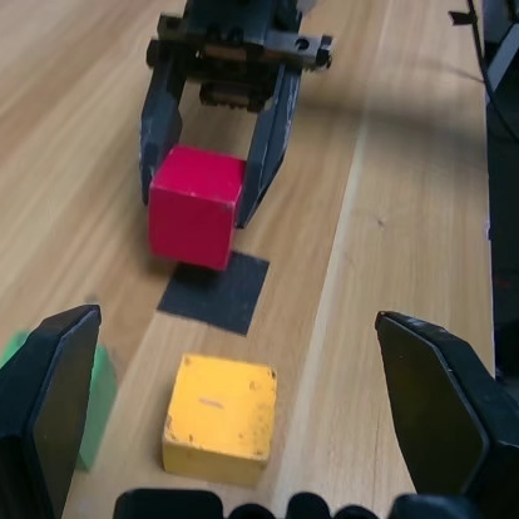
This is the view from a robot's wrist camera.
### Looking at the picture, what's the actual width of the yellow block located at column 220, row 420? Answer in cm. Just the number.
4.0

### Find the depth of the yellow block located at column 220, row 420. Answer in cm. Just the number.
18.4

